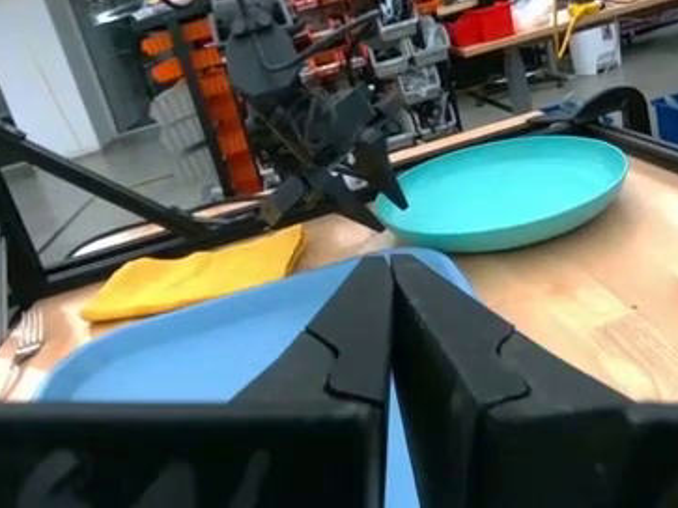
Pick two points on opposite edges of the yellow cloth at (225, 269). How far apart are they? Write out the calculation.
Actual size ≈ 23.6 cm
Endpoints: (92, 297), (299, 255)
Size in pixels = √((299 − 92)² + (297 − 255)²) = 211 px
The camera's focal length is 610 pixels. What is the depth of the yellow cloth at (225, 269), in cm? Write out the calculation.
Distance = focal length × actual size / size in pixels = 610 × 23.6 / 211 = 68.2 cm
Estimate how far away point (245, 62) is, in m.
0.51
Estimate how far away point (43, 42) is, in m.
5.00
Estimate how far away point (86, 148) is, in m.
5.19
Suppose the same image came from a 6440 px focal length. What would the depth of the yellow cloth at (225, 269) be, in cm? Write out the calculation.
Distance = focal length × actual size / size in pixels = 6440 × 23.6 / 211 = 720.3 cm
